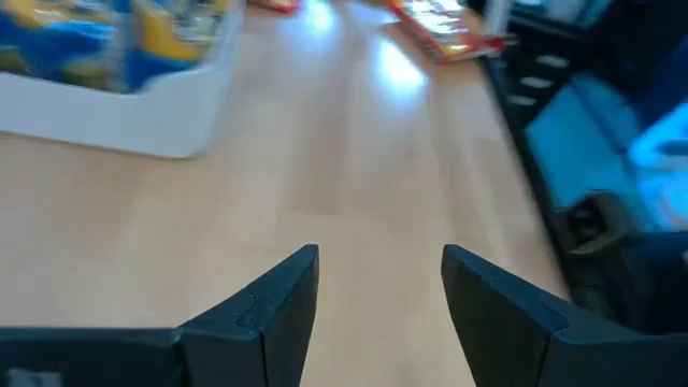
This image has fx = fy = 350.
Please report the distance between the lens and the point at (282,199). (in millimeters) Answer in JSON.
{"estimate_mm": 268}
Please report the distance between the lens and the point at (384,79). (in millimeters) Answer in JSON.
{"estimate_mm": 405}
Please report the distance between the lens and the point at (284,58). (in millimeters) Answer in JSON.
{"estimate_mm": 379}
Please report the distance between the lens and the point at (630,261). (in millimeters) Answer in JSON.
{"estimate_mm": 258}
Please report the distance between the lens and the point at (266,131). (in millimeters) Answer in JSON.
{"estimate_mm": 306}
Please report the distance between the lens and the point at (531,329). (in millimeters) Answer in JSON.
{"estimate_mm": 63}
